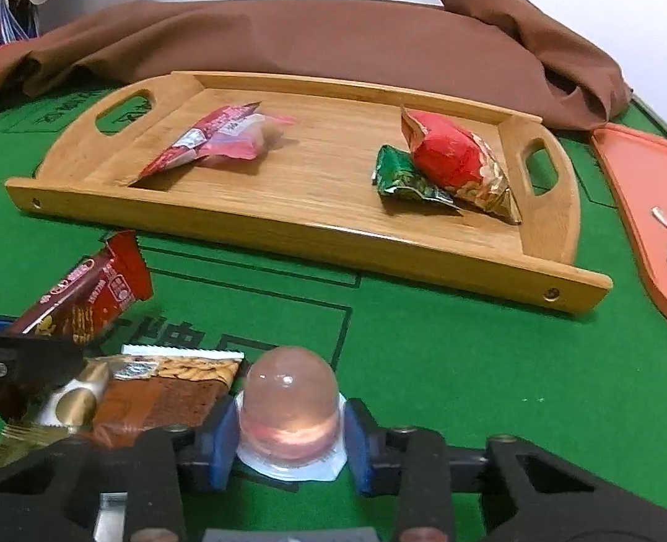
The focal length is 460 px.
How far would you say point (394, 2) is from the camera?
52.9cm

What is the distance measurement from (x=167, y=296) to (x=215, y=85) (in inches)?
12.00

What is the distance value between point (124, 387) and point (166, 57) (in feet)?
1.465

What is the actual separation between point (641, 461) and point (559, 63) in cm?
50.3

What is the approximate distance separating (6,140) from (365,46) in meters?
0.404

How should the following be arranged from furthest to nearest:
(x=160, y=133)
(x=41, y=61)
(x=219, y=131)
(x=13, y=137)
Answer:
(x=41, y=61) → (x=13, y=137) → (x=160, y=133) → (x=219, y=131)

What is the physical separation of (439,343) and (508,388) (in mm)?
38

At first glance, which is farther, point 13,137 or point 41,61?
point 41,61

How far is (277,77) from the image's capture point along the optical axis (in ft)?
1.407

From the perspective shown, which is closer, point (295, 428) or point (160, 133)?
point (295, 428)

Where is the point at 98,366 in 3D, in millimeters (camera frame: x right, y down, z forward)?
(-96, 39, 170)

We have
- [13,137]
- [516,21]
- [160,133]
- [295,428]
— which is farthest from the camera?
[516,21]

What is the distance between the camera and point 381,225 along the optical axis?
26.1 centimetres

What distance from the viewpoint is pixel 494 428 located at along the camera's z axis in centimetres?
17.3

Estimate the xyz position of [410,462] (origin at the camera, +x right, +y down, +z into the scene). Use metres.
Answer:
(0.015, 0.036, 0.082)

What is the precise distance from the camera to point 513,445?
0.087 meters

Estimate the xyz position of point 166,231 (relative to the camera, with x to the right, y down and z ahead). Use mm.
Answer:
(-95, -23, 254)

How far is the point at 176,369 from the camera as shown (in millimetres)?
178

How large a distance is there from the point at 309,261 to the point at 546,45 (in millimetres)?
502

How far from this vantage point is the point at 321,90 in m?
0.426

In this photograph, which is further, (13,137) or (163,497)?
(13,137)

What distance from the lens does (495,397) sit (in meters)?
0.185

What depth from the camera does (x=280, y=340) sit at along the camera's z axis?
8.04 inches
